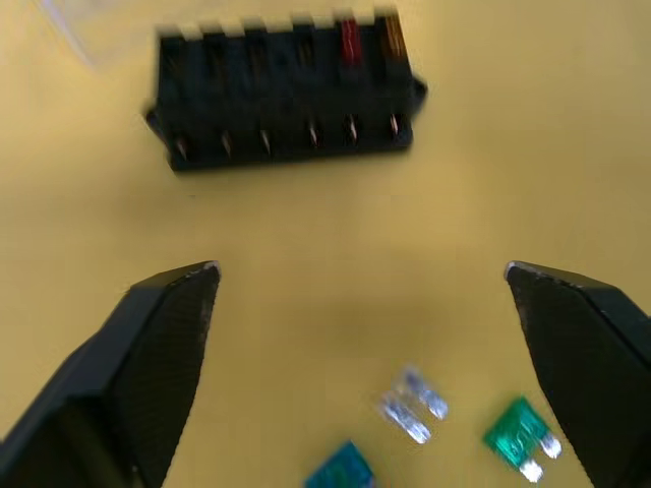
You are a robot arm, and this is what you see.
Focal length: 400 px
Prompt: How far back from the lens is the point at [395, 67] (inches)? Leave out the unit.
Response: 5.1

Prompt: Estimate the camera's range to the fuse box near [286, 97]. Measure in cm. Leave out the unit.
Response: 13.0

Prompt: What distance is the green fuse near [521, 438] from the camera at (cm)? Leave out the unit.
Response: 11.2

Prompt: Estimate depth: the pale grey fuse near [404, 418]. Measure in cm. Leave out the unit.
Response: 11.6

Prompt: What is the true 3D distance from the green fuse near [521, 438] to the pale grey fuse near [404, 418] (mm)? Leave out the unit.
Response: 33

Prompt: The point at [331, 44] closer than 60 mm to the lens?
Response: no

